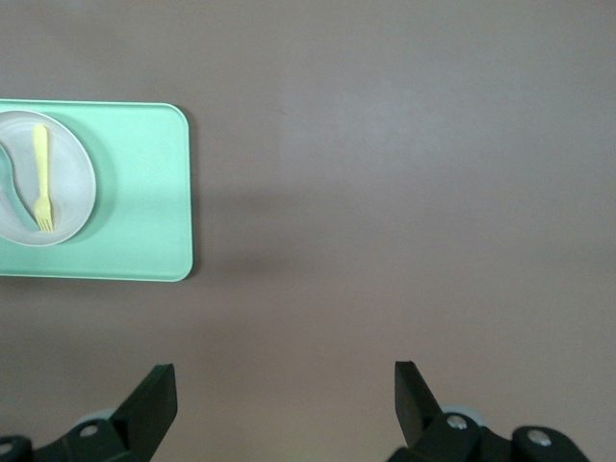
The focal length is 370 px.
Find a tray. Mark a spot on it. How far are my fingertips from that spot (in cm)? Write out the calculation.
Where the fingertips would meet: pixel (285, 368), depth ≈ 16.4 cm
Tray: pixel (136, 238), depth ≈ 57.2 cm
Forward = object depth - fingertip depth = 57.2 - 16.4 = 40.8 cm
Right of the fingertips ≈ -25.8 cm
Down from the fingertips ≈ -5.1 cm
Straight-line distance = √(forward² + right² + down²) = √(40.8² + (-25.8)² + (-5.1)²) = 48.5 cm
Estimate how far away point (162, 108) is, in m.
0.532
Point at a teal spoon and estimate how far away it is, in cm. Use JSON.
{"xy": [7, 183], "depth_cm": 54.8}
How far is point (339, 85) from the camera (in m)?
0.523
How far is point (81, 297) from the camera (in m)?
0.602
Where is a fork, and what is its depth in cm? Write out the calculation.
Pixel: (39, 132)
Opposite edges: (38, 124), (44, 230)
Size in pixels = √((44 - 38)² + (230 - 124)²) = 106 px
Real size ≈ 15.7 cm
Depth = focal length × real size / size in pixels = 370 × 15.7 / 106 = 54.8 cm
